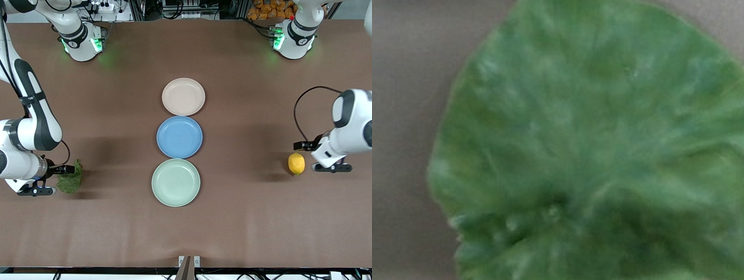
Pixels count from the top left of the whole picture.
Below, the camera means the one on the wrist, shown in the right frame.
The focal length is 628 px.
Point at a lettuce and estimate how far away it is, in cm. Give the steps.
Position in the image: (592, 191)
Edges: (454, 259), (743, 67)
Apparent span = √((743 - 454)² + (259 - 67)²) = 347 px
Real span ≈ 11.7 cm
Depth = focal length × real span / apparent span = 628 × 11.7 / 347 = 21.2 cm
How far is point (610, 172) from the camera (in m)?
0.207
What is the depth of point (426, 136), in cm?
20.8
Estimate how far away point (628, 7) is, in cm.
19.4
